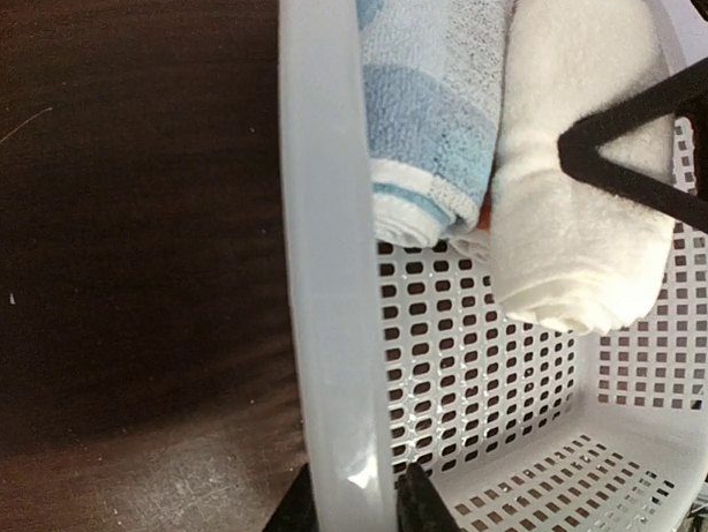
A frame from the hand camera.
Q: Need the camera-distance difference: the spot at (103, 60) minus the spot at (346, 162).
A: The spot at (103, 60) sits 0.065 m further back.
